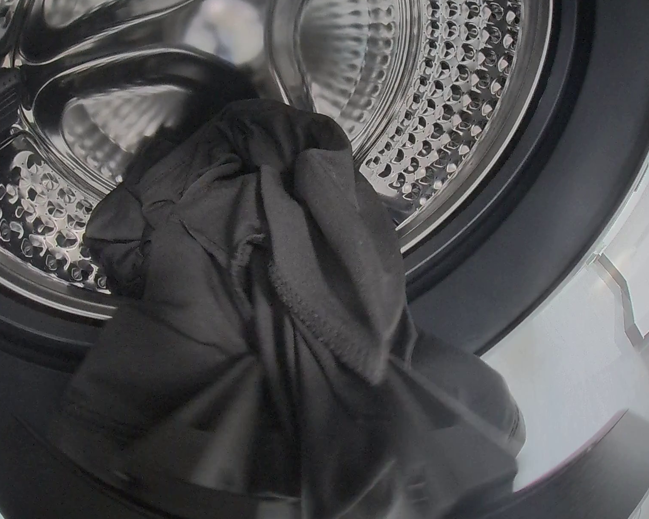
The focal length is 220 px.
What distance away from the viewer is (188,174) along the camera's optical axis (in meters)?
0.126

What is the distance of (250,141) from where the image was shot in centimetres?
11.5

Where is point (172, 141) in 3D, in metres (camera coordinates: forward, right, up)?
(0.204, -0.179, 0.136)

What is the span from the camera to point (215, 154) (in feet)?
0.409

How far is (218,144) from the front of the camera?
0.420ft

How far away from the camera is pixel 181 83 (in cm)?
16.1

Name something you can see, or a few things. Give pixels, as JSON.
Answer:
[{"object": "steel drum", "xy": [161, 43]}, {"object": "bunched black garment", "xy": [281, 297]}]

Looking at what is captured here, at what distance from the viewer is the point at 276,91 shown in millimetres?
206

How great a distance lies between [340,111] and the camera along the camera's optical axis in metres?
0.272

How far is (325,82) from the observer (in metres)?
0.233
